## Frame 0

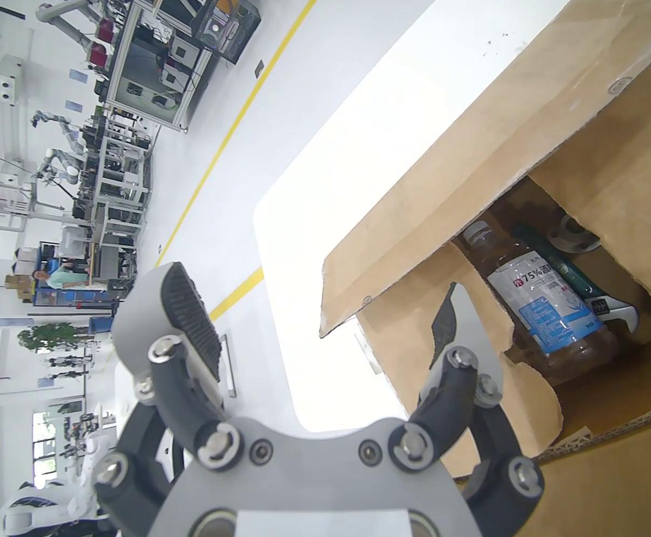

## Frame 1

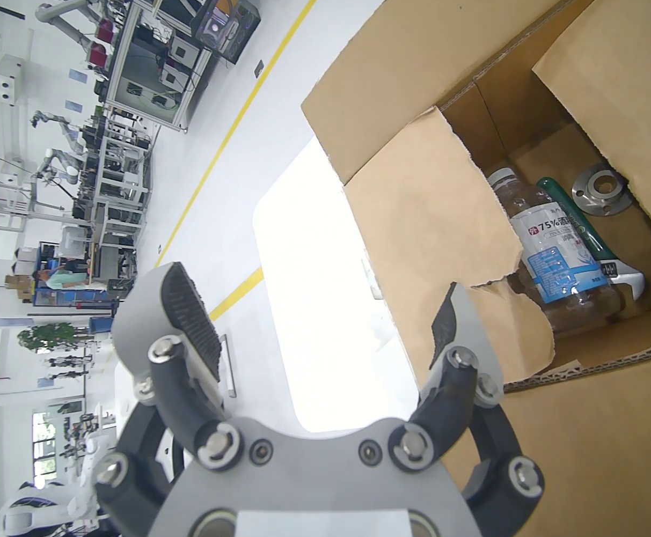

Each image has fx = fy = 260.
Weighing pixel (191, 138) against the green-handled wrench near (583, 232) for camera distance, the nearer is the green-handled wrench near (583, 232).
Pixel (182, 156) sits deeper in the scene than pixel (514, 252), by 3.01 m.
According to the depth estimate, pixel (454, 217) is 0.21 m from the camera.
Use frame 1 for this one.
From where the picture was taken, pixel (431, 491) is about 0.05 m away.
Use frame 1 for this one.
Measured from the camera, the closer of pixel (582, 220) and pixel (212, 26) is pixel (582, 220).
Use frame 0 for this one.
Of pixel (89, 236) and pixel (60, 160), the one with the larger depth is pixel (89, 236).
